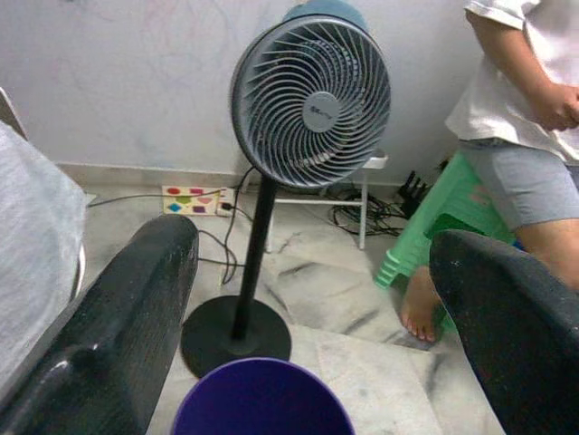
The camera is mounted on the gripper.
[INFO] the spot at pixel <479, 220> z distance from camera: 1067 millimetres.
[INFO] the spot at pixel <512, 216> depth: 888 millimetres.
[INFO] camera range to the spot at pixel <484, 318>: 77 millimetres.
[INFO] 3D dist the spot at pixel <499, 372> to the spot at pixel <286, 299>: 1041 millimetres.
[INFO] the spot at pixel <499, 372> distance from lens: 72 millimetres.
